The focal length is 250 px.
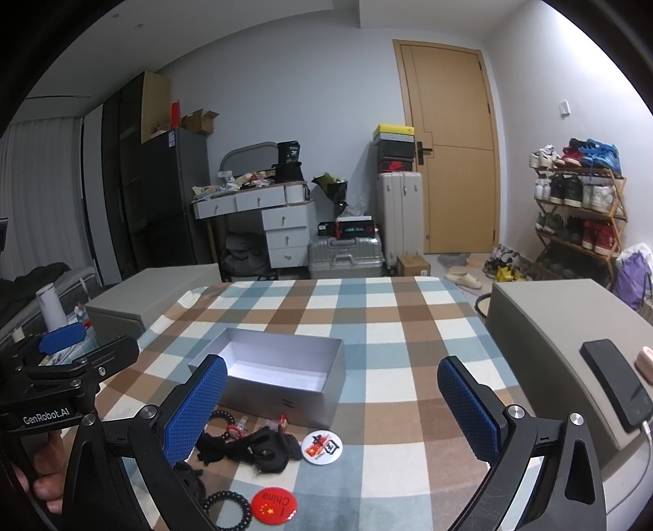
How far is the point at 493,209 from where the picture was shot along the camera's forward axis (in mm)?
1979

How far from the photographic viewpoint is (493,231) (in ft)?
6.757

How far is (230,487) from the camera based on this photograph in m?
0.174

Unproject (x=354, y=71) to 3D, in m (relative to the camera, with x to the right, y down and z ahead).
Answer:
(0.181, -1.876, 1.633)

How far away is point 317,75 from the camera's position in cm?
167.1

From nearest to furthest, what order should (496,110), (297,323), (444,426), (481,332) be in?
1. (444,426)
2. (481,332)
3. (297,323)
4. (496,110)

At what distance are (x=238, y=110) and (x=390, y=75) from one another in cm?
142.6

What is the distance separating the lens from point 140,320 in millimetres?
458

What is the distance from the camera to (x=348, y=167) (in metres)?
1.999

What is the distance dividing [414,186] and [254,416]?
5.397 ft

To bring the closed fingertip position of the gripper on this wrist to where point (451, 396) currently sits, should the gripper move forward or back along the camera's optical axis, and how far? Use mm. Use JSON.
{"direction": "back", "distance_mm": 40}

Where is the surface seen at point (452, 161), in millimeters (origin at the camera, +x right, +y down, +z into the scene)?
(1054, -1086, 1874)

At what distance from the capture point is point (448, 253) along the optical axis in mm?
2193

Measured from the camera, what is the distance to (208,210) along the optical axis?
178.0cm

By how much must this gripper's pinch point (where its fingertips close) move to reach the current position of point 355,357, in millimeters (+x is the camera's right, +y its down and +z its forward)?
(31, 74, 240)

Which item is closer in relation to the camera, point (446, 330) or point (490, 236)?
point (446, 330)

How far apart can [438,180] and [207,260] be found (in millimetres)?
2181

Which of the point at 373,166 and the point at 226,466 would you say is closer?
the point at 226,466

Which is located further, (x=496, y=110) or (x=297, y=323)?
(x=496, y=110)

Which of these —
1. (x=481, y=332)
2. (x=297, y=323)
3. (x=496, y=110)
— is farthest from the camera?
(x=496, y=110)

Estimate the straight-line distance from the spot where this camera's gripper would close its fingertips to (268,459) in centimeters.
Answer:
15.7

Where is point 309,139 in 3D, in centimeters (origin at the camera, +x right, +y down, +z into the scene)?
(-21.5, -125.1, 192.5)

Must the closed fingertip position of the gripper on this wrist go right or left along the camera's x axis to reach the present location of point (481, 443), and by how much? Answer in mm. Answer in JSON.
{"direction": "right", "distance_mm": 48}

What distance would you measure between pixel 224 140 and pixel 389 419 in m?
2.541

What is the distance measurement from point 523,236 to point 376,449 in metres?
2.262

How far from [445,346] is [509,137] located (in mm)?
2353

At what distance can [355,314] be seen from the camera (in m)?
0.491
